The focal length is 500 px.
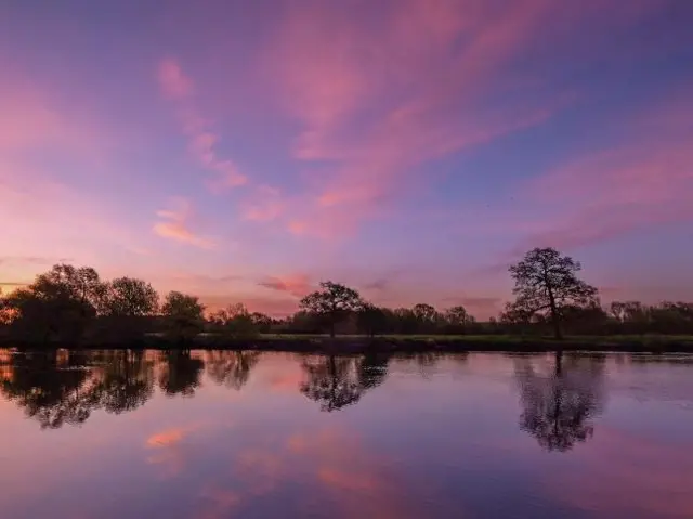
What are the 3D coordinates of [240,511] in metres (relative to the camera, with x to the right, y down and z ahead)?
(-2.37, 5.68, 11.33)

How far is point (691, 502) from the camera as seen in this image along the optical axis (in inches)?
480

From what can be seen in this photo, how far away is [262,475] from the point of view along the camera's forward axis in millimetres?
14086

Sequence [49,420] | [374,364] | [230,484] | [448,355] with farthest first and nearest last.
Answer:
[448,355], [374,364], [49,420], [230,484]

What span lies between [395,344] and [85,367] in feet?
145

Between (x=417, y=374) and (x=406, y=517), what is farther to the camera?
(x=417, y=374)

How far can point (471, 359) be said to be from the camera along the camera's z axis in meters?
57.4

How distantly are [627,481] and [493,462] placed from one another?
11.8 ft

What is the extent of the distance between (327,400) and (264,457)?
40.5 feet

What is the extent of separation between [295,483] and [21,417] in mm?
16374

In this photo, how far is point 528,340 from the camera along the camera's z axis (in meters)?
72.4

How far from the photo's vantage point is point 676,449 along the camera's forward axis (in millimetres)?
17281

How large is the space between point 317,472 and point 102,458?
7.11 metres

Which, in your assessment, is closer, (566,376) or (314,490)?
(314,490)

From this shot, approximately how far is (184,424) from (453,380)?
68.0ft

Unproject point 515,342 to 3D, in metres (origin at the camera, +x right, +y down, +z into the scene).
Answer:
(24.63, 12.12, 73.19)

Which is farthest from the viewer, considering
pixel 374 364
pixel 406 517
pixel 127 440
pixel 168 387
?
pixel 374 364

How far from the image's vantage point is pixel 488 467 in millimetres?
14789

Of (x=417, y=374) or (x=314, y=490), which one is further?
(x=417, y=374)

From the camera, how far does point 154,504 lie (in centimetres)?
1191

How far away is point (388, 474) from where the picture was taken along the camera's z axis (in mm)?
14219

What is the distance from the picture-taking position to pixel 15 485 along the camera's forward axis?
1334cm

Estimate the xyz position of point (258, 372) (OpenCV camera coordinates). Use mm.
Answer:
(-7820, 9979, 44625)
